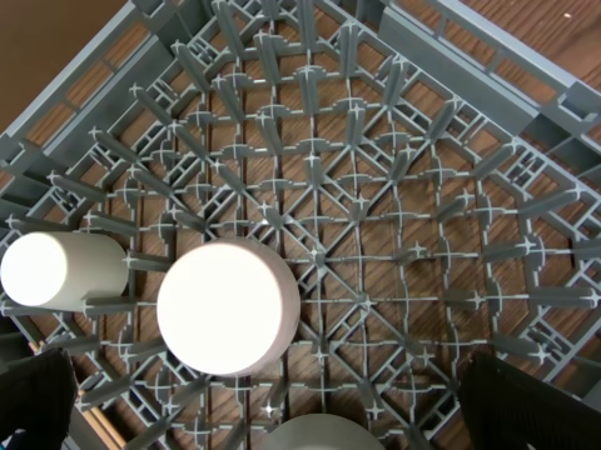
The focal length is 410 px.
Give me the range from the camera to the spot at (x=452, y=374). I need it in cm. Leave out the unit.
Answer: 35.8
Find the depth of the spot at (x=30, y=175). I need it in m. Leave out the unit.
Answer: 0.378
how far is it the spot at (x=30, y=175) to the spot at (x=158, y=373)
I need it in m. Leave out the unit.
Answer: 0.232
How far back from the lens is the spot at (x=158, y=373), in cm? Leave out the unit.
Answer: 37.9
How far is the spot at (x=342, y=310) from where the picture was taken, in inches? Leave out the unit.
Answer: 14.7
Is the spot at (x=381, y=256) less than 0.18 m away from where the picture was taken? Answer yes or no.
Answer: no
